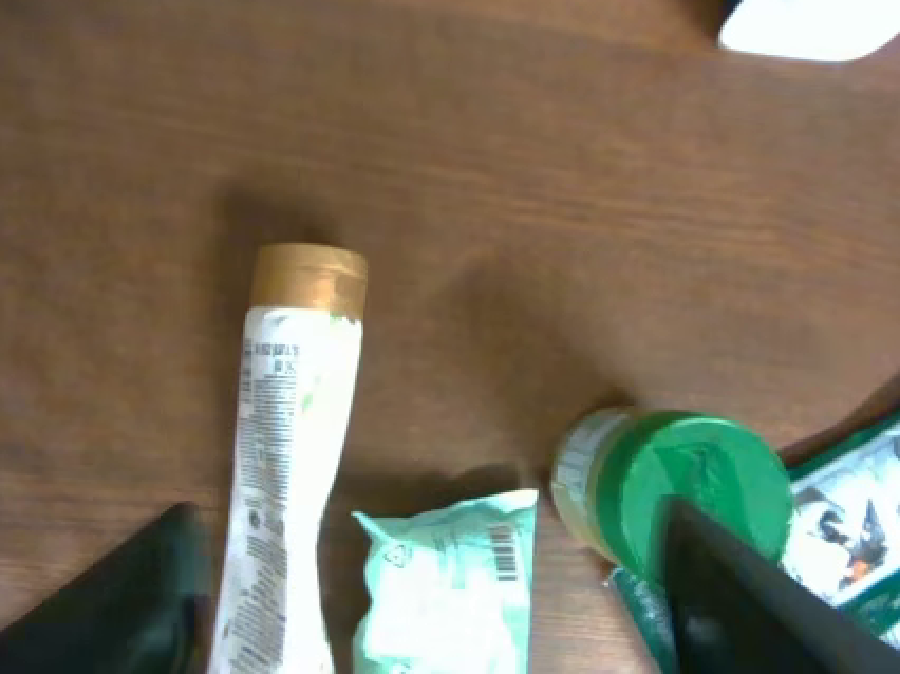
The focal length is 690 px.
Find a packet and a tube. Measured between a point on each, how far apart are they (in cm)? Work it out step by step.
Packet: at (453, 556), depth ≈ 27.7 cm
Tube: at (301, 326), depth ≈ 27.0 cm
Offset in the image plane ≈ 11.1 cm
Depth offset = 27.7 − 27.0 = 0.7 cm
Total distance = √(offset in the image plane² + depth offset²) = √(11.1² + 0.7²) = 11.1 cm
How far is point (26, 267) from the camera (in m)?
0.304
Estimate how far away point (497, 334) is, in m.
0.329
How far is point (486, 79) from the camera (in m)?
0.346
